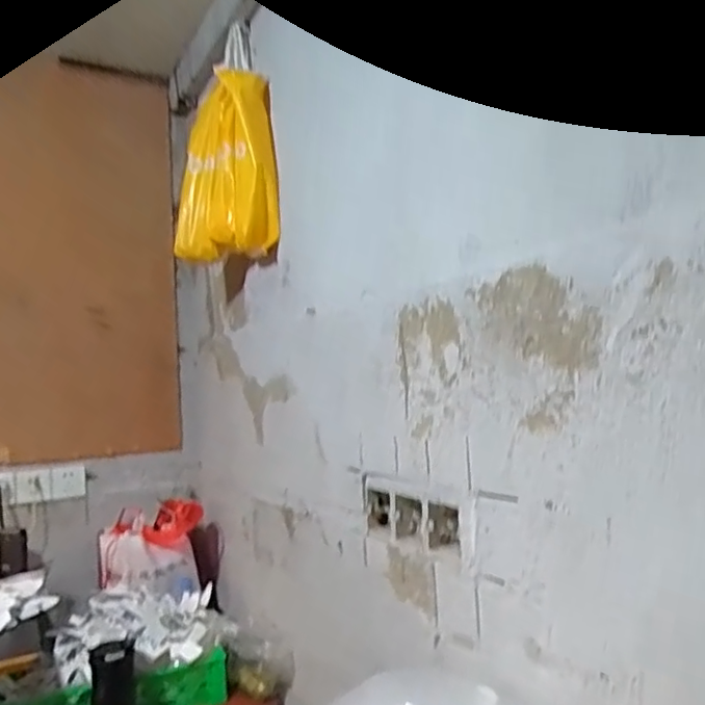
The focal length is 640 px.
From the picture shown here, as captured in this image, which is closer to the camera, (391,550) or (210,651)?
(391,550)

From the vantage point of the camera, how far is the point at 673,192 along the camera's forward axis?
590 mm

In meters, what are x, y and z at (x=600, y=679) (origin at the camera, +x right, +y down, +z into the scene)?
(0.262, 0.345, 0.673)

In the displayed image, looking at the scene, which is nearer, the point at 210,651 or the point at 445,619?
the point at 445,619

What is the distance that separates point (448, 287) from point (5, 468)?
1358 millimetres

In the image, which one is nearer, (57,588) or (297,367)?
(297,367)

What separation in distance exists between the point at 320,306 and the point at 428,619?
0.59 meters

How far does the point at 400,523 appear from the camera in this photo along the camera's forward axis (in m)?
1.02

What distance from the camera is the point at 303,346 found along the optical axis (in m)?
1.29

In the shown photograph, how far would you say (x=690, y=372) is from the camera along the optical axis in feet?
1.90

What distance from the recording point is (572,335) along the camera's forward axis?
696 millimetres

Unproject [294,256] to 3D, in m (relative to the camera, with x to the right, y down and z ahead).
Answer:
(-0.119, -0.199, 1.317)

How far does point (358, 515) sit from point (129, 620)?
26.10 inches

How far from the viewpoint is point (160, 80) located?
205.3cm

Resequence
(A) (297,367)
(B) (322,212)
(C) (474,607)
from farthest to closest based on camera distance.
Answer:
(A) (297,367), (B) (322,212), (C) (474,607)

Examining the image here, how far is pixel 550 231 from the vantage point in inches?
28.37

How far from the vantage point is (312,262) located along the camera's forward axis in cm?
124.2

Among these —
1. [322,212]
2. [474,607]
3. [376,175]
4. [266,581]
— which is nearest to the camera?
[474,607]

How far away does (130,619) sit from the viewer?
141.8 cm

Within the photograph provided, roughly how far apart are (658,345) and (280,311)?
90.7cm

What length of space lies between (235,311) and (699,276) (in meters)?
1.23

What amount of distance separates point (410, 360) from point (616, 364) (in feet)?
1.21

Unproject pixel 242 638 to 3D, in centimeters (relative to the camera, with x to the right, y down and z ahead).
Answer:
(-24.7, 64.5, 143.4)
